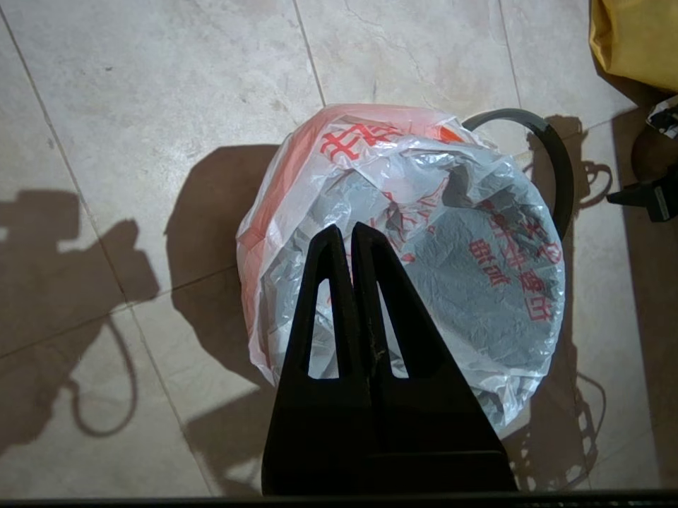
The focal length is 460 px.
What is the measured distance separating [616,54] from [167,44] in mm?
652

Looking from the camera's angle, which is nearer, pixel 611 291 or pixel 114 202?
pixel 114 202

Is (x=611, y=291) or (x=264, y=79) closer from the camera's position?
(x=264, y=79)

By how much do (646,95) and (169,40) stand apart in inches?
29.99

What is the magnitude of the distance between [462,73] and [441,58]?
0.129 feet

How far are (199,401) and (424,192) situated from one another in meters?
0.401

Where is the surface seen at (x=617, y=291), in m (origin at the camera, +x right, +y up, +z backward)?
(0.486, -0.066, -0.836)

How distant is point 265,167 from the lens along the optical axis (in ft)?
1.851

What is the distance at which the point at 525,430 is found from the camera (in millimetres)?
792

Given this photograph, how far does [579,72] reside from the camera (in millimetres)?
739

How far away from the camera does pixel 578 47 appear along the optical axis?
2.402 feet

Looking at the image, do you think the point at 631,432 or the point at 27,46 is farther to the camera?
the point at 631,432

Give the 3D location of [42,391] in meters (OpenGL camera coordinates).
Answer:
(-0.336, -0.156, -0.491)

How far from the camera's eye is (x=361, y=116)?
30.0cm

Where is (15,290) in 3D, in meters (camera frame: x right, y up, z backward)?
(-0.352, -0.040, -0.469)

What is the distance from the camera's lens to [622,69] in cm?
72.8

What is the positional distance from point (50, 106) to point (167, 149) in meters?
0.126

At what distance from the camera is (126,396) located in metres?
0.529

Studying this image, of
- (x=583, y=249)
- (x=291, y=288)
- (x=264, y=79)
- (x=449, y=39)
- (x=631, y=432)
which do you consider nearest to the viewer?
(x=291, y=288)

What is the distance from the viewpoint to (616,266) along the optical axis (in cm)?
82.6

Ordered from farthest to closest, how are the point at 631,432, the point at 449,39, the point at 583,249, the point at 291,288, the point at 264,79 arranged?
the point at 631,432 → the point at 583,249 → the point at 449,39 → the point at 264,79 → the point at 291,288

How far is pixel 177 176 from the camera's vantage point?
1.719 ft

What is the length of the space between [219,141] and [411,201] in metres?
0.292
